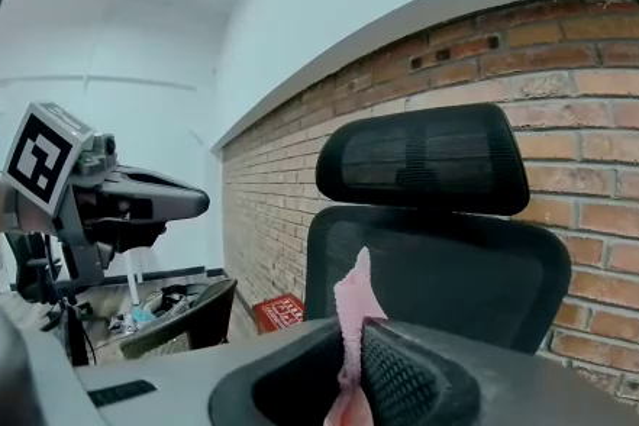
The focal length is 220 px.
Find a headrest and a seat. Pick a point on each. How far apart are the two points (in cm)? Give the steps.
Headrest: pixel (442, 158), depth ≈ 33.3 cm
Seat: pixel (484, 278), depth ≈ 34.2 cm
Gap in the image plane ≈ 22.3 cm
Depth gap = 34.2 - 33.3 = 0.9 cm
Straight-line distance = √(gap in the image plane² + depth gap²) = √(22.3² + 0.9²) = 22.3 cm
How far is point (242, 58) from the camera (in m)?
1.261
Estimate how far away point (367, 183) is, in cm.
42.6
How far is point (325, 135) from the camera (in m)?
0.828
